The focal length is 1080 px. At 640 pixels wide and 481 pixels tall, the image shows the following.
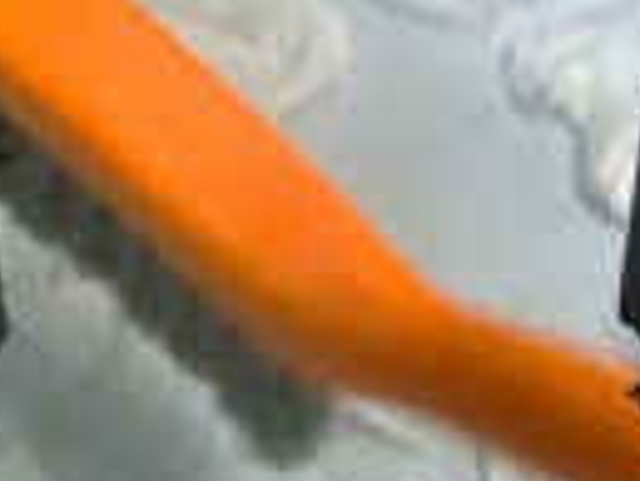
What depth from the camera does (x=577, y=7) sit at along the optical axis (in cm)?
32.1

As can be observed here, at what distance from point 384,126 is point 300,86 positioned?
2.5 centimetres

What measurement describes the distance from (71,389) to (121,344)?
0.048ft

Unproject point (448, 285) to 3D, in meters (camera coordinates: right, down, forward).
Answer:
(0.031, 0.010, 0.273)

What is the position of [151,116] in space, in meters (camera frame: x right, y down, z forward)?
(-0.019, -0.014, 0.116)

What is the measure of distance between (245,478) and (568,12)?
0.168 metres

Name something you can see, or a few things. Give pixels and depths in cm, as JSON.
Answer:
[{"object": "brush", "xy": [91, 96], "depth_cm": 11.7}]

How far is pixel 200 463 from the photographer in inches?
9.45

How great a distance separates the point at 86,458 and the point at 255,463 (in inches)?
1.44

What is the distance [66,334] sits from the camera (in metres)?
0.240

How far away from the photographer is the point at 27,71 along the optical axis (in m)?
0.117

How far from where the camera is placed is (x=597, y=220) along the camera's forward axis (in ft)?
0.956

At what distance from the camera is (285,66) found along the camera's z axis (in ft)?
0.935

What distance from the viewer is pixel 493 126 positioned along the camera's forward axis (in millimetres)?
296

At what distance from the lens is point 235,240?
110mm
